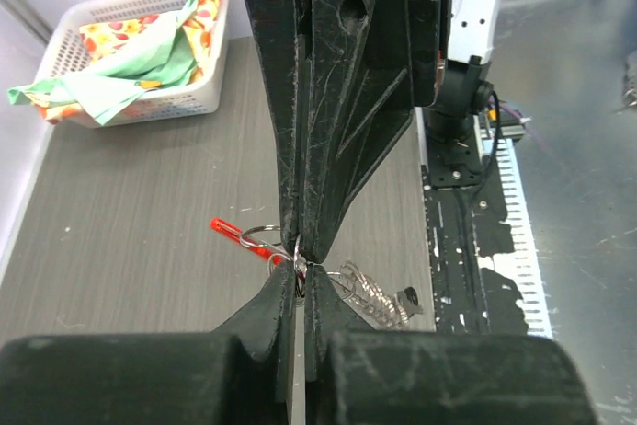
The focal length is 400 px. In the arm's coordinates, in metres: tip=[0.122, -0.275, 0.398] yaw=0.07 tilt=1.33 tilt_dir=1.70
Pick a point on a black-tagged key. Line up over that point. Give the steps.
Black-tagged key: at (408, 296)
Where the gripper would land: (379, 370)
Error right in the image ≈ 0.045 m
Error up in the image ≈ 0.089 m
Image right, in the arm's axes = (cos(yaw), sin(yaw)) = (cos(0.07), sin(0.07)) = (0.998, 0.070)
Image up, in the arm's axes = (-sin(yaw), cos(yaw)) = (-0.070, 0.998)
Move = error right × image right + error up × image up = 0.045 × (0.998, 0.070) + 0.089 × (-0.070, 0.998) = (0.039, 0.092) m
New position = tip + move = (0.122, -0.275) + (0.039, 0.092) = (0.161, -0.183) m
Length of the move = √(0.039² + 0.092²) = 0.100 m
Already lined up (within 0.02 m)? 0.100 ≥ 0.02, so no
